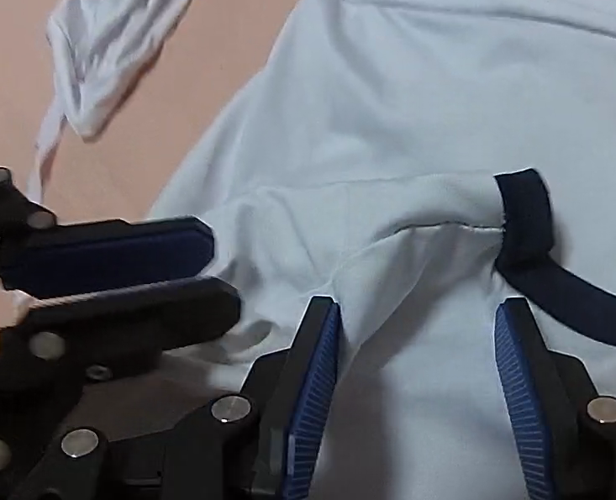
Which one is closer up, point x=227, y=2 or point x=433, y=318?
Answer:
Point x=433, y=318 is the nearer one.
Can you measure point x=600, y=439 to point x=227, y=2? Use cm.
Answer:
Around 24.6 cm.
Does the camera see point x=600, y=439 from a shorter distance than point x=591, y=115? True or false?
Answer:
true
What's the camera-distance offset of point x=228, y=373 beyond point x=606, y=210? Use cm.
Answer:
I'd say 2.8 cm.
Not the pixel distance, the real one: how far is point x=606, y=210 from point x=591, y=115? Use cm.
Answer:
3.0 cm
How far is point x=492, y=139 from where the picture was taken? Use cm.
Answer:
Depth: 13.7 cm.
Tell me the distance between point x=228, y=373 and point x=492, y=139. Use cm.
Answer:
Looks like 10.1 cm.
